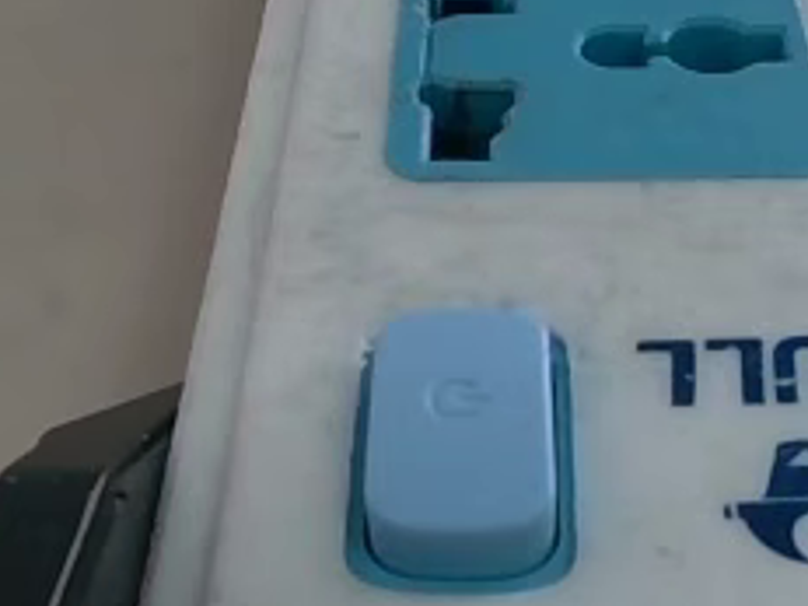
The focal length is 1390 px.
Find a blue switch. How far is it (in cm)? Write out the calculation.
Location: (459, 394)
Edges: (365, 444), (557, 444)
Apparent span = 557 - 365 = 192 px
Real span: about 1.1 cm
Depth = focal length * real span / apparent span = 1390 * 1.1 / 192 = 8.0 cm
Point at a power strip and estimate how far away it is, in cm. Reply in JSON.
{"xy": [648, 593], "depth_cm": 7.5}
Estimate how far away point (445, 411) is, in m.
0.081
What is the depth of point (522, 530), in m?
0.075
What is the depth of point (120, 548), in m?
0.077
